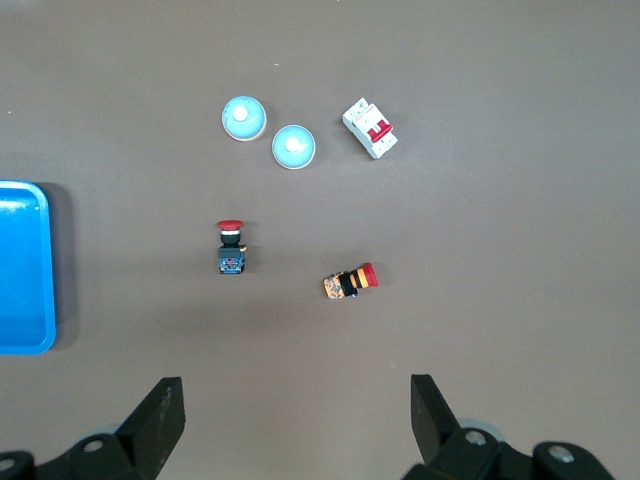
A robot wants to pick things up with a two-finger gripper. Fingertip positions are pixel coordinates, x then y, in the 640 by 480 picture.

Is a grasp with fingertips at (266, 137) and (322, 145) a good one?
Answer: Yes

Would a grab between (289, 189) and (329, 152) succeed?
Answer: No

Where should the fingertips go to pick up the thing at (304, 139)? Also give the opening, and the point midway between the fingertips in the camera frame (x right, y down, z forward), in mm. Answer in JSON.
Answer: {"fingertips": [[271, 163], [317, 132]], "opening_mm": 81, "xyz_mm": [-41, -137, 567]}

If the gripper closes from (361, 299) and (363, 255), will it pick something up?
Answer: Yes

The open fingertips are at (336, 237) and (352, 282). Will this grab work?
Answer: No

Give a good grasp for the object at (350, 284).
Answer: [[344, 263], [356, 298]]

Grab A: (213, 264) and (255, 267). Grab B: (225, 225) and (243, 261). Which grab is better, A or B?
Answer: A

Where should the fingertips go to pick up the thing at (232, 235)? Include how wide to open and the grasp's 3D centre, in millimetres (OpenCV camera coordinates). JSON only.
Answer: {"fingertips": [[215, 245], [254, 246]], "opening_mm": 60, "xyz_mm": [-132, 7, 586]}

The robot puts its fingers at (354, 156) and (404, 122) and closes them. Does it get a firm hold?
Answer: Yes

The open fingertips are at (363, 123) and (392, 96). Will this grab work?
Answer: No

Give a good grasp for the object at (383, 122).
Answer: [[354, 141], [386, 114]]

